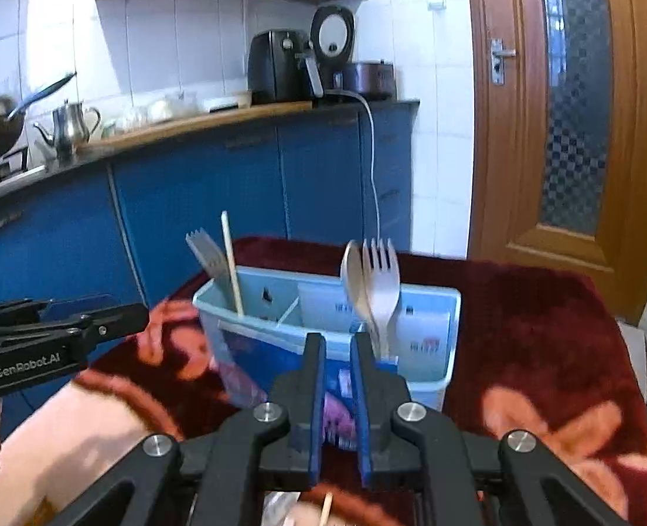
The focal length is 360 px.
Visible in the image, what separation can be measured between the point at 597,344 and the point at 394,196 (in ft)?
4.063

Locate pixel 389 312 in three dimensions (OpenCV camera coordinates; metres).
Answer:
(0.047, 0.035, 0.251)

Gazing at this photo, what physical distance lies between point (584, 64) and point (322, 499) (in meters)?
1.422

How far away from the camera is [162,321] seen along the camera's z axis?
1.364 ft

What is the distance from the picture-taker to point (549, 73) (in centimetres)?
97.4

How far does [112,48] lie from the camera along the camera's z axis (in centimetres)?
88.6

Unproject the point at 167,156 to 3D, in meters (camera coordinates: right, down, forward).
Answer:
(-0.341, -0.227, 0.705)

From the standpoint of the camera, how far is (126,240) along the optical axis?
688mm

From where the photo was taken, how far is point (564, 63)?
921mm

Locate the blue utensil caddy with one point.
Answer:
(333, 340)

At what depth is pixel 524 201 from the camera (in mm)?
1249

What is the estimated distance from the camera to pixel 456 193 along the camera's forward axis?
1466 millimetres

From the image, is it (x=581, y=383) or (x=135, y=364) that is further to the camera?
(x=135, y=364)

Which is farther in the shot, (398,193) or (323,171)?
(398,193)

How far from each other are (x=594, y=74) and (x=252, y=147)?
3.910 ft

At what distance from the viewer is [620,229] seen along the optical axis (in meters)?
1.012

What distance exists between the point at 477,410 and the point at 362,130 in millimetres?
1093

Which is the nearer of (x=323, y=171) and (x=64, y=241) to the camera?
(x=64, y=241)
